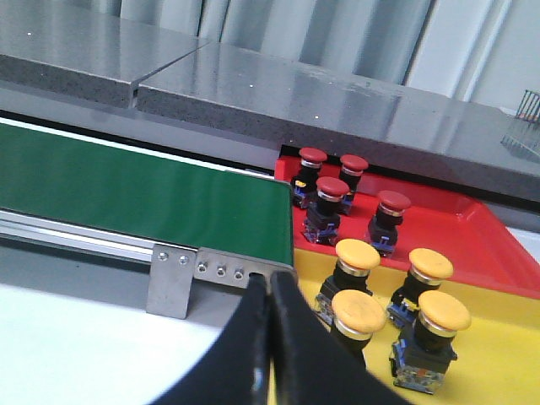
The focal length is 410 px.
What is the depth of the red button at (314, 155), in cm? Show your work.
Physical size ≈ 3.4 cm
Endpoints: (300, 151), (325, 159)
Size in the image = √((325 - 300)² + (159 - 151)²) = 26 px
Depth = focal length × physical size / size in the image = 410 × 3.4 / 26 = 53.6 cm
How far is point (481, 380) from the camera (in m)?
0.355
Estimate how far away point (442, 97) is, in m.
1.163
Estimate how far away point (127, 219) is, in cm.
33.2
